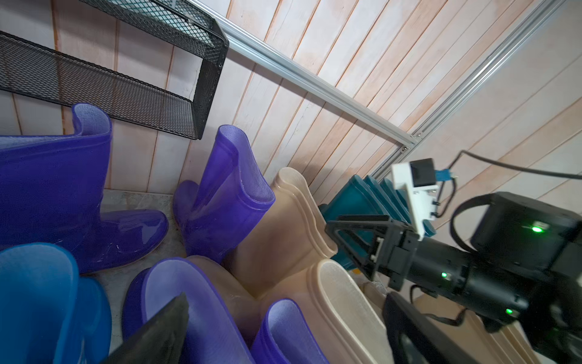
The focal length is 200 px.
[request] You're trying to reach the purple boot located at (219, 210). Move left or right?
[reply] Left
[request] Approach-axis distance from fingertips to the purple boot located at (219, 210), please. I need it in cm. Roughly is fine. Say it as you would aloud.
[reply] Nineteen centimetres
